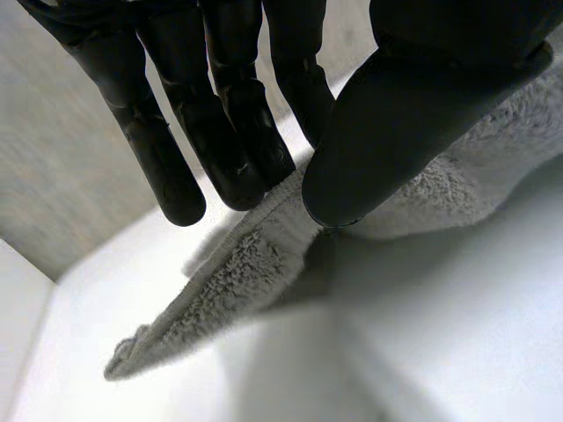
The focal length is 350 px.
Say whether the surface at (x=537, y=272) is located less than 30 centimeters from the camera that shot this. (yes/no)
yes
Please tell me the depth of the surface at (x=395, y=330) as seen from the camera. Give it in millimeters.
220 millimeters
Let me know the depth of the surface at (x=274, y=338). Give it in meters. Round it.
0.26 meters
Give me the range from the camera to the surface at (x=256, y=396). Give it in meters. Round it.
0.23 meters
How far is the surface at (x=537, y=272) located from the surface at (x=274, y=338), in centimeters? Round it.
18 centimeters
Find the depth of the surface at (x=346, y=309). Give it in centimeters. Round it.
25 centimeters
